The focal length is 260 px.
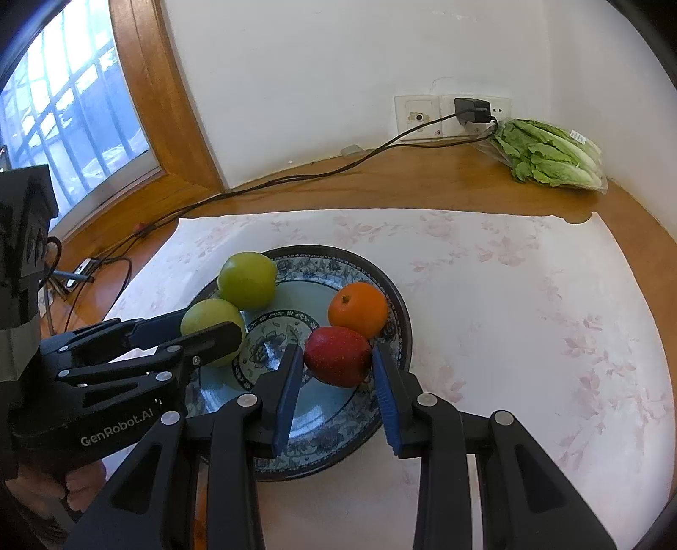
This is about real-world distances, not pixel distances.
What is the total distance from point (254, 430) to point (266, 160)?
0.449 m

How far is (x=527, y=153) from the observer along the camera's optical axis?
27.6 cm

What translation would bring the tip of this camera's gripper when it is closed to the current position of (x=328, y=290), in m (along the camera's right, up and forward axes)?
(-0.010, 0.032, 0.065)

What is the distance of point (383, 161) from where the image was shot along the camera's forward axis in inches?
14.86

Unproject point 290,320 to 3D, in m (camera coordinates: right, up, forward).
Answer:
(-0.035, -0.025, 0.183)

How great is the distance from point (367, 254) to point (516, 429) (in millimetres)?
185

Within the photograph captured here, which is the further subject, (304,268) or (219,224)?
(219,224)

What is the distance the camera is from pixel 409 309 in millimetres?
177

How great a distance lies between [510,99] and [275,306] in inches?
23.47

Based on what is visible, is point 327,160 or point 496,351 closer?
point 496,351

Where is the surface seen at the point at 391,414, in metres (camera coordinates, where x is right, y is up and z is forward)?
(0.016, -0.042, 0.075)

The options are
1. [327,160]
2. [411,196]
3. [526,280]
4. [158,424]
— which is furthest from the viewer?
[327,160]

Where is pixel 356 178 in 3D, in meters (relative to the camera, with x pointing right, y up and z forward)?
(0.024, 0.151, 0.350)

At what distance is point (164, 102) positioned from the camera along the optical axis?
273mm

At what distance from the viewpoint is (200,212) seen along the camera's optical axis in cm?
39.3

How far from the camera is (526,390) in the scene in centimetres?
11.6

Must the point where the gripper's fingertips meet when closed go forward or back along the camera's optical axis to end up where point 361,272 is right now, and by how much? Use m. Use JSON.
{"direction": "forward", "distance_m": 0.059}

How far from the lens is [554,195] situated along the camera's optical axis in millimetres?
249

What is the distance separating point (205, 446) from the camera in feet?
0.194

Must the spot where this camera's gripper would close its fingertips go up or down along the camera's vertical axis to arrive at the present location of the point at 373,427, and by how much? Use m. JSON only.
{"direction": "down", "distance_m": 0.031}

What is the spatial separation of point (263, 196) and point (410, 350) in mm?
332

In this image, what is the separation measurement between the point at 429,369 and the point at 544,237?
0.601 feet

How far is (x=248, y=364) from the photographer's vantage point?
164 millimetres

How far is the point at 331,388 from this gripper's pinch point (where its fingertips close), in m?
0.028

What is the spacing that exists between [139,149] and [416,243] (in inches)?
30.42

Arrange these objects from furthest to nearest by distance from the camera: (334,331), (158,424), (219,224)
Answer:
(219,224)
(334,331)
(158,424)
